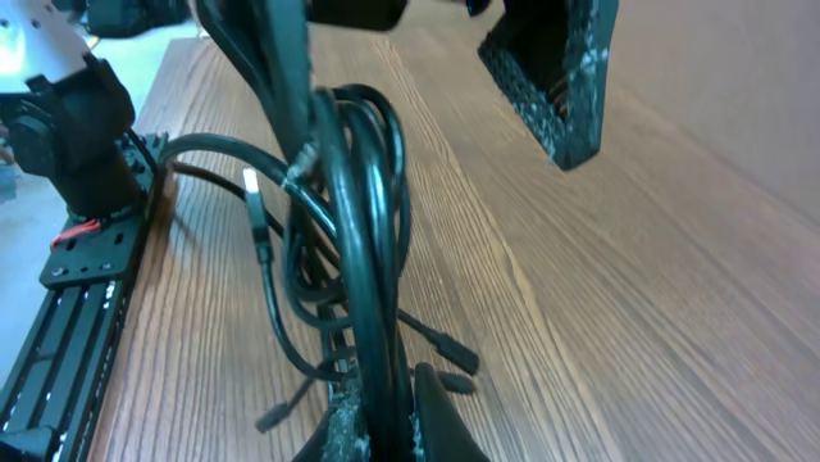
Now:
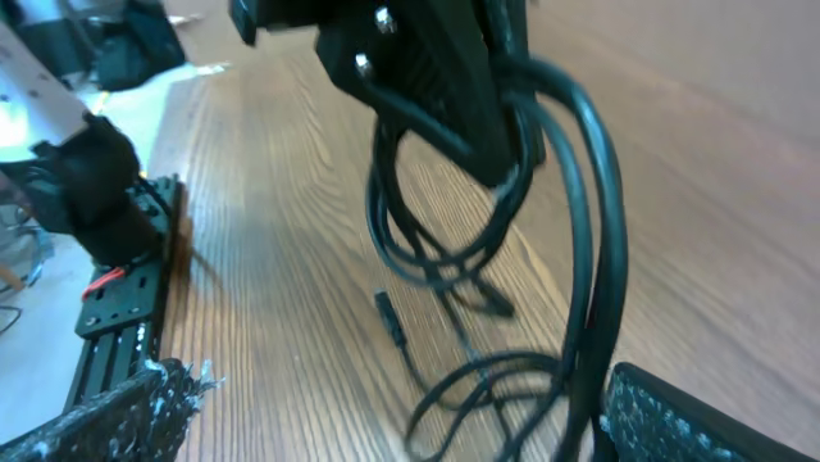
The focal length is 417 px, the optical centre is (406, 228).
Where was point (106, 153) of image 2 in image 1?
[104, 98]
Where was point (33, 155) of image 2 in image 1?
[26, 89]
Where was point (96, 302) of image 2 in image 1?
[66, 252]
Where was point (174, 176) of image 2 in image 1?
[165, 135]
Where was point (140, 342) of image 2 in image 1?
[108, 299]
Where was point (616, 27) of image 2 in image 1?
[625, 59]
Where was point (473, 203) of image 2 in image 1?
[465, 209]
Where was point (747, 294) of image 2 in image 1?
[714, 335]
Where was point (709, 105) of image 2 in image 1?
[701, 150]
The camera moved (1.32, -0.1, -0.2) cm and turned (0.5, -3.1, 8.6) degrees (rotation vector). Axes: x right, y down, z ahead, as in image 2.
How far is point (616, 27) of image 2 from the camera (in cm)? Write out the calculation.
Match in image 1: (625, 59)
Lens distortion: small
With the camera's turn undone = (625, 59) rotated by (-0.5, 3.1, -8.6) degrees = (625, 25)
Disparity in x = 625 − 616 = 9 px, too small to triangulate
Depth ≈ 73.4 cm
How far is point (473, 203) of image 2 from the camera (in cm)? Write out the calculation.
Match in image 1: (465, 209)
Lens distortion: small
With the camera's turn undone = (465, 209) rotated by (-0.5, 3.1, -8.6) degrees = (485, 202)
Disparity in x = 485 − 473 = 12 px
Pixels from centre = 485 − 406 = 79 px
Depth = (focal length × move right − pixels from centre × move ahead) / disparity = (417 × 1.32 − 79 × (-0.2)) / 12 = (550.44 − (-15.8)) / 12 = 566.24 / 12 = 47.2 cm
